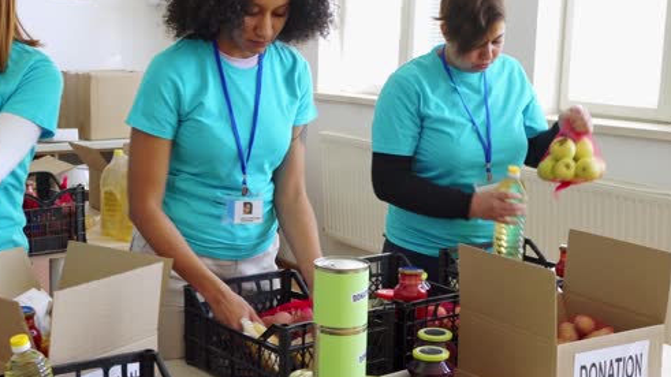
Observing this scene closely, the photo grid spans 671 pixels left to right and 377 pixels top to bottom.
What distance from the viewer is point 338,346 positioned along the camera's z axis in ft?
4.55

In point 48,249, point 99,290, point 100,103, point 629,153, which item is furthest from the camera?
point 100,103

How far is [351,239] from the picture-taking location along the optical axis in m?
5.31

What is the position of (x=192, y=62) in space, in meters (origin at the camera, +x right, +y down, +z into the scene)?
(-0.30, -0.26, 2.02)

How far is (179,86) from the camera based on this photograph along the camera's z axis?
1.98m

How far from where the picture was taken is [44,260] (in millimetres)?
2985

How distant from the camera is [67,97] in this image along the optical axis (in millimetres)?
5293

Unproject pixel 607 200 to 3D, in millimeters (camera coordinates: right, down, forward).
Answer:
(1005, 45, 3729)

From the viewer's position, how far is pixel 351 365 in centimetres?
140

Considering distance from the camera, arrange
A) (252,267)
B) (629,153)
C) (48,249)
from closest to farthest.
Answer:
(252,267), (48,249), (629,153)

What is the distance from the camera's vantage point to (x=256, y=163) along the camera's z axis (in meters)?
2.08

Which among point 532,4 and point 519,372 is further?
point 532,4

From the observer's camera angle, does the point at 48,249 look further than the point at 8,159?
Yes

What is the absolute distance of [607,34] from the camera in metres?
4.14

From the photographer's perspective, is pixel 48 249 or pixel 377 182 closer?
pixel 377 182

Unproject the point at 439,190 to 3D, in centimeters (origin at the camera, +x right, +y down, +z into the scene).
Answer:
(24, 1, 227)

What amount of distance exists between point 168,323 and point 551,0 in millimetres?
2807

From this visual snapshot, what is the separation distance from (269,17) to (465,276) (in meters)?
0.67

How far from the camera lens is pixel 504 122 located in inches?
95.2

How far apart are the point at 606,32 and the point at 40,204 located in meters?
2.43

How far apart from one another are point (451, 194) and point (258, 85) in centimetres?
51

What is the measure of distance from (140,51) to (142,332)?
484 centimetres

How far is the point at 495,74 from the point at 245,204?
753 millimetres
